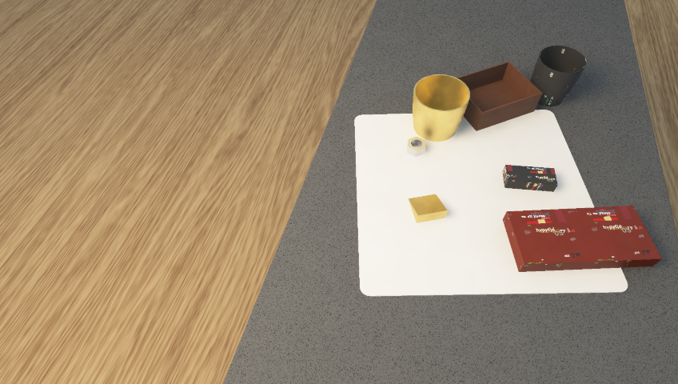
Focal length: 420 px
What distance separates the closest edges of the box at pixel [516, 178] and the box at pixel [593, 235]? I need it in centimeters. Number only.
5
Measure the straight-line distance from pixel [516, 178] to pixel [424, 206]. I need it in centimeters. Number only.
17
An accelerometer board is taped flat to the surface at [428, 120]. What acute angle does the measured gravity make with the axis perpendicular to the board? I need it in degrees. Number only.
86
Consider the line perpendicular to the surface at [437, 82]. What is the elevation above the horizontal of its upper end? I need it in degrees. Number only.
3
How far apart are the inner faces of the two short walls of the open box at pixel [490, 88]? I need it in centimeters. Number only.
13
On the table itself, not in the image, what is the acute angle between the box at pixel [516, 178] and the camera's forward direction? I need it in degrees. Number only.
79
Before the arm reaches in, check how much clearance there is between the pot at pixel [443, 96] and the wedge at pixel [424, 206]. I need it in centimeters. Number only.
12
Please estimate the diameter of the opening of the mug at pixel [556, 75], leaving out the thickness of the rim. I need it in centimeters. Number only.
8
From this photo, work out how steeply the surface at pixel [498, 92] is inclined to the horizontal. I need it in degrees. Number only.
0
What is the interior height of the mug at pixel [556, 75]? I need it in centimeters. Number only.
8
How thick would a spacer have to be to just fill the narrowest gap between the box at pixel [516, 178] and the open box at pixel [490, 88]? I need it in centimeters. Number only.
11
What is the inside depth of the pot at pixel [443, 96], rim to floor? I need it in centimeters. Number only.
8
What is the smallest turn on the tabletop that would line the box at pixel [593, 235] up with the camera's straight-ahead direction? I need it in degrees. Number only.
89
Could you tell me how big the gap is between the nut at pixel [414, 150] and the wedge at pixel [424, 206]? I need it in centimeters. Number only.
9
